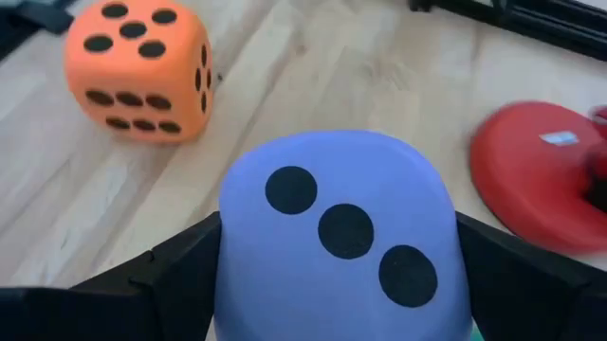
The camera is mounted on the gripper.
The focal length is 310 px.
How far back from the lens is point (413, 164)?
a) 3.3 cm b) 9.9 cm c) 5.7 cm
b
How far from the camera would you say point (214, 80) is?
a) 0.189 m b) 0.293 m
b
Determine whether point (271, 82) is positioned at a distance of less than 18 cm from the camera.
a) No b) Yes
a
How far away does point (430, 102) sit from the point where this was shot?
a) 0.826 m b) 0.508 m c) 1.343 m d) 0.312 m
d
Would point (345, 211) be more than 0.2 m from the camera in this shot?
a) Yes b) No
b
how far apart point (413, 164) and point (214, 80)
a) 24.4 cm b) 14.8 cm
a
